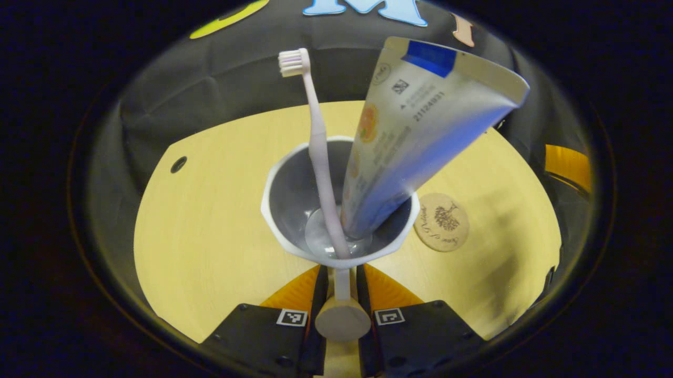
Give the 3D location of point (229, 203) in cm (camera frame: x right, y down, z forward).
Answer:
(-16.0, 1.8, 21.5)

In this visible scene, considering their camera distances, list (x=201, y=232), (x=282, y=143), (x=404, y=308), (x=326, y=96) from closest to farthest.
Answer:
(x=404, y=308) → (x=201, y=232) → (x=282, y=143) → (x=326, y=96)

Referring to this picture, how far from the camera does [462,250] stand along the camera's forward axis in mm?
171

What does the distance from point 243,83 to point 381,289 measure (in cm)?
54.9

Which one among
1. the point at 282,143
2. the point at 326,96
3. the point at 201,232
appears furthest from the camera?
the point at 326,96

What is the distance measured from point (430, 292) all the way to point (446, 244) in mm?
74

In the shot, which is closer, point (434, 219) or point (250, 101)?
point (434, 219)

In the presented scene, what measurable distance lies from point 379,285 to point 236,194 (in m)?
0.23

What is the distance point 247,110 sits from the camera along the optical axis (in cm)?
39.9

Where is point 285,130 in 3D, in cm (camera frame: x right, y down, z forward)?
(-10.3, -14.2, 30.5)

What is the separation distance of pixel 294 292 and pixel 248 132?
358 mm

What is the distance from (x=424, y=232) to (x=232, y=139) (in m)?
0.41

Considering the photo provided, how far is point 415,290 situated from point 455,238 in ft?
0.31

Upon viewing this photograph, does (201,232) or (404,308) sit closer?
(404,308)

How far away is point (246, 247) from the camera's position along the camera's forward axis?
179 mm

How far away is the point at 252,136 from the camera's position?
0.30 metres

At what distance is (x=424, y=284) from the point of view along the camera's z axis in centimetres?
15.2

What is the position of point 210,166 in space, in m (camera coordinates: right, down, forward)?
(-0.250, -0.060, 0.259)

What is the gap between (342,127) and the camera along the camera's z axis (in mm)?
303

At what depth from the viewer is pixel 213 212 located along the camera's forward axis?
20.6 cm

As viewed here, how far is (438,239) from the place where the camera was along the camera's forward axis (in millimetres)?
182

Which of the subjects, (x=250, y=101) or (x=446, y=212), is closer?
(x=446, y=212)

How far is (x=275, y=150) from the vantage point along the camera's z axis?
274mm
